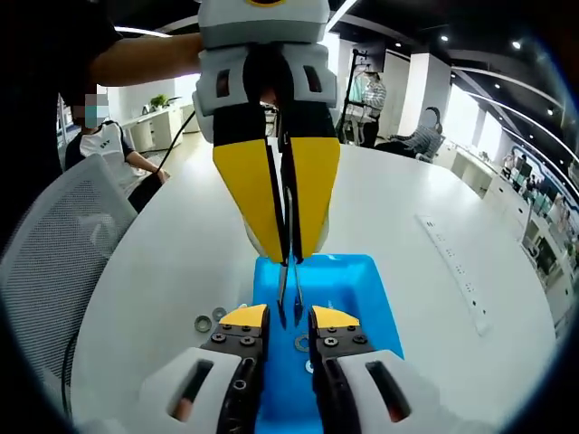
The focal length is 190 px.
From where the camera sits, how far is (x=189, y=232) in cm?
26.6

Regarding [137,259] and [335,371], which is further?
[137,259]

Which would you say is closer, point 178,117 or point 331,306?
point 331,306

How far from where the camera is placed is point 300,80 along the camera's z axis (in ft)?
0.259

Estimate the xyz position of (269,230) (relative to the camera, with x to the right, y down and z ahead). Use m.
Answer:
(-0.008, 0.003, 0.068)

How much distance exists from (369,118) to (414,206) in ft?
6.652

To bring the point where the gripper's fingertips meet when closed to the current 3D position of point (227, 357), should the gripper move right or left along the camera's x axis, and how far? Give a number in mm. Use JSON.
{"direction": "left", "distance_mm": 27}

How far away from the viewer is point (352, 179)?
0.454 m

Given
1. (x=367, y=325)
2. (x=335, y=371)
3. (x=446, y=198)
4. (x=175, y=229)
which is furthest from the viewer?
(x=446, y=198)

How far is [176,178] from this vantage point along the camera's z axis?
15.58 inches

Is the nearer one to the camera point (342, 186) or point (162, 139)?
point (342, 186)

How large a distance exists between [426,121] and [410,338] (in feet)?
7.809

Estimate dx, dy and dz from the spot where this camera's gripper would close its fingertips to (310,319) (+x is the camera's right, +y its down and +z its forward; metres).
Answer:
(0.006, -0.008, -0.032)

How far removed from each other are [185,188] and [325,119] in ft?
1.233

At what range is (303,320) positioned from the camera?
0.595 ft

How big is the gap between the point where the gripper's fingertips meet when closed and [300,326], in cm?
6.9

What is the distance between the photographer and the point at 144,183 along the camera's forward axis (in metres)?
0.665

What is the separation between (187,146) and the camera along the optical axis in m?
2.690

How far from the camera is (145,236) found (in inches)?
9.69

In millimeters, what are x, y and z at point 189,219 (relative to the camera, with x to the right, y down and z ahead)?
(-171, -2, 289)

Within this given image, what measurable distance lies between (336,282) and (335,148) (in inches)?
6.76

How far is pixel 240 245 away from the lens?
0.258m

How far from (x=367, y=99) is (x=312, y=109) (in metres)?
1.944

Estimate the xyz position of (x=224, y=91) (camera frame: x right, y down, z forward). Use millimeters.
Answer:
(-32, -62, 73)

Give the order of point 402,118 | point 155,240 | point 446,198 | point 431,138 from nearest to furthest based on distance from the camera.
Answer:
point 155,240
point 446,198
point 431,138
point 402,118

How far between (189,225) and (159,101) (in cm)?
375.2

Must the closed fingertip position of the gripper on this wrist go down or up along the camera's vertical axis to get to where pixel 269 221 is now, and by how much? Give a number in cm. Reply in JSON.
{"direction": "up", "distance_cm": 6.1}
